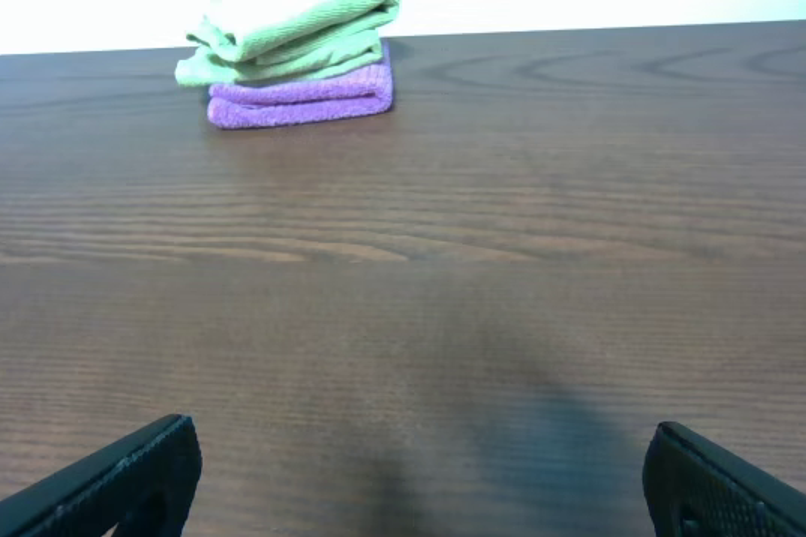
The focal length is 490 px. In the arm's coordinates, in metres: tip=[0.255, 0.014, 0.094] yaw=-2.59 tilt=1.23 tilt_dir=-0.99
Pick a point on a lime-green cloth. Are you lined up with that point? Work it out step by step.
Lime-green cloth: pixel (312, 42)
Spot straight below the gripper: below the image
Error right in the image ≈ -0.092 m
Error up in the image ≈ 0.373 m
Image right, in the arm's axes = (cos(yaw), sin(yaw)) = (cos(-2.59), sin(-2.59)) = (-0.852, -0.524)
Image up, in the arm's axes = (-sin(yaw), cos(yaw)) = (0.524, -0.852)
Move = error right · image right + error up · image up = -0.092 · (-0.852, -0.524) + 0.373 · (0.524, -0.852) = (0.274, -0.270) m
Target = tip + move = (0.255, 0.014) + (0.274, -0.270) = (0.529, -0.256) m
Distance to move = √(0.274² + (-0.270)²) = 0.385 m
Lined up (within 0.02 m)? 0.385 ≥ 0.02, so no
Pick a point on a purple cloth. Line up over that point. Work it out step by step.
Purple cloth: pixel (356, 95)
Spot straight below the gripper: below the image
Error right in the image ≈ -0.059 m
Error up in the image ≈ 0.345 m
Image right, in the arm's axes = (cos(yaw), sin(yaw)) = (cos(-2.59), sin(-2.59)) = (-0.852, -0.524)
Image up, in the arm's axes = (-sin(yaw), cos(yaw)) = (0.524, -0.852)
Move = error right · image right + error up · image up = -0.059 · (-0.852, -0.524) + 0.345 · (0.524, -0.852) = (0.231, -0.263) m
Target = tip + move = (0.255, 0.014) + (0.231, -0.263) = (0.486, -0.249) m
Distance to move = √(0.231² + (-0.263)²) = 0.350 m
Already lined up (within 0.02 m)? 0.350 ≥ 0.02, so no
